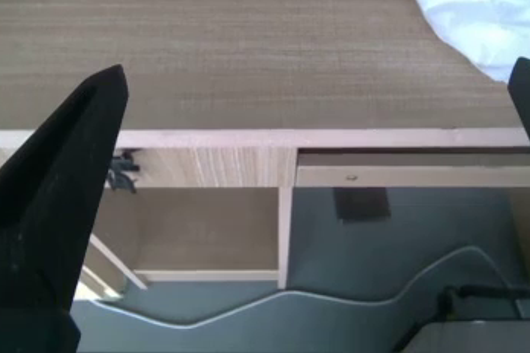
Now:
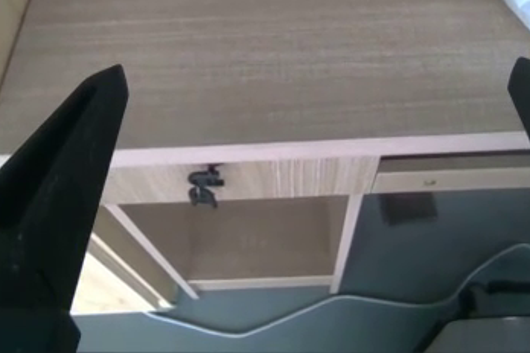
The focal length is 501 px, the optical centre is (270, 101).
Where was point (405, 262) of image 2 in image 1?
[354, 260]
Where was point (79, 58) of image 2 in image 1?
[2, 39]
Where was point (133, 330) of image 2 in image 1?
[85, 320]
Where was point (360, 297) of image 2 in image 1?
[307, 293]
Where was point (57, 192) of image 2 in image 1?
on the gripper
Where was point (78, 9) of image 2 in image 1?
out of view
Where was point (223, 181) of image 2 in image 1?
[138, 167]
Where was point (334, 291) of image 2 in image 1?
[281, 286]
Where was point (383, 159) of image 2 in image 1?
[300, 151]
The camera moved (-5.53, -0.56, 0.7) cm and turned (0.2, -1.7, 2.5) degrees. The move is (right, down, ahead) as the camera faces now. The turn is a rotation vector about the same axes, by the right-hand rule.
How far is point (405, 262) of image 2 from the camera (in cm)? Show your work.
In image 1: (354, 260)
Lens distortion: small
Corrected for the turn = (354, 260) rotated by (-0.2, 1.7, -2.5) degrees = (376, 259)
Shift in x = 376 - 405 = -29 px
Pixels from centre = 376 - 270 = 106 px
Depth = (focal length × move right - pixels from centre × move ahead) / shift = (501 × (-5.53) - 106 × 0.7) / (-29) = (-2770.53 - 74.2) / (-29) = -2844.73 / (-29) = 98.1 cm
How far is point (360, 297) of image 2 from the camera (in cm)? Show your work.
In image 1: (307, 293)
Lens distortion: small
Corrected for the turn = (307, 293) rotated by (-0.2, 1.7, -2.5) degrees = (330, 293)
Shift in x = 330 - 360 = -30 px
Pixels from centre = 330 - 270 = 60 px
Depth = (focal length × move right - pixels from centre × move ahead) / shift = (501 × (-5.53) - 60 × 0.7) / (-30) = (-2770.53 - 42) / (-30) = -2812.53 / (-30) = 93.8 cm
